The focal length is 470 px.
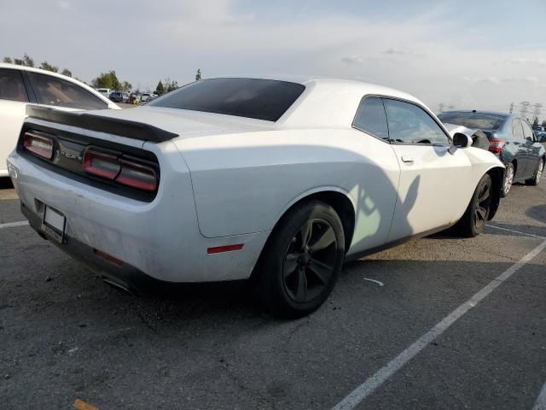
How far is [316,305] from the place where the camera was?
3.03 metres

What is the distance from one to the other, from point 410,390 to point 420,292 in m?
1.39

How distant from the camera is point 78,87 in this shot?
21.2 feet

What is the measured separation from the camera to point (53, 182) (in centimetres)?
259

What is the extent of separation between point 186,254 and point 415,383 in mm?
1336

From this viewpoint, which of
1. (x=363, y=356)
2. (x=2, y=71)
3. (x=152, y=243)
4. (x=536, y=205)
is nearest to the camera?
(x=152, y=243)

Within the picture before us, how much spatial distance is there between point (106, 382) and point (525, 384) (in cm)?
214

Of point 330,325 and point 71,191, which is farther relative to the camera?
point 330,325

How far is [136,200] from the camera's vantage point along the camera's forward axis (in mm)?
2223

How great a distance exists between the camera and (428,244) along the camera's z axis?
4.90 meters

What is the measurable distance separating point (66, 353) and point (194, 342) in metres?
0.65

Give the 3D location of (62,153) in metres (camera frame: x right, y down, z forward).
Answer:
(-1.21, -0.30, 2.70)

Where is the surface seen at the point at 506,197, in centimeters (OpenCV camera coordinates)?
(421, -13, 845)

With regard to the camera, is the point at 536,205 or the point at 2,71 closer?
the point at 2,71

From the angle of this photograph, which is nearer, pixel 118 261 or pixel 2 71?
pixel 118 261

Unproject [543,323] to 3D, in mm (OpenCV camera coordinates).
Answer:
(1879, 822, 3264)

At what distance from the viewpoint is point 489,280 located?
4.03 meters

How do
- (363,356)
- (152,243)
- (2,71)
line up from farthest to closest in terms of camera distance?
(2,71) > (363,356) > (152,243)

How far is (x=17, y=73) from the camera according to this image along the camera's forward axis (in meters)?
5.86

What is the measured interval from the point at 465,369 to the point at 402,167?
1.45 metres

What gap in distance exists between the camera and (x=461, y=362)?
2.63 m

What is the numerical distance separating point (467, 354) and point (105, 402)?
1986mm

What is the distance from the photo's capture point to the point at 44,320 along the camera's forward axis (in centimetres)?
267
